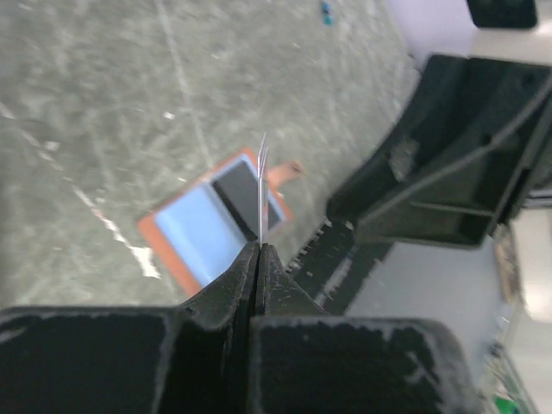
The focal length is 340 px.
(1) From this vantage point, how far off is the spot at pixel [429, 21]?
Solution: about 0.631 metres
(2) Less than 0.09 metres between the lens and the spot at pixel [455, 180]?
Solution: nope
